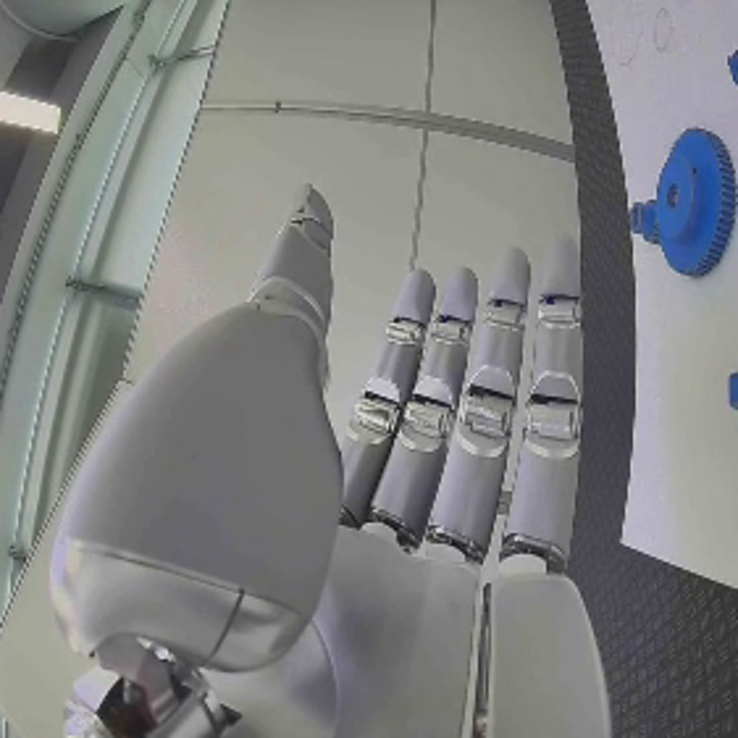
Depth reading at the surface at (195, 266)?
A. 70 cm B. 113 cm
B. 113 cm
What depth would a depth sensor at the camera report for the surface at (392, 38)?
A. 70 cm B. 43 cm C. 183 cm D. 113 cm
D. 113 cm
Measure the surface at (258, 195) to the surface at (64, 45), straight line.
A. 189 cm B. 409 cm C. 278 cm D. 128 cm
A. 189 cm
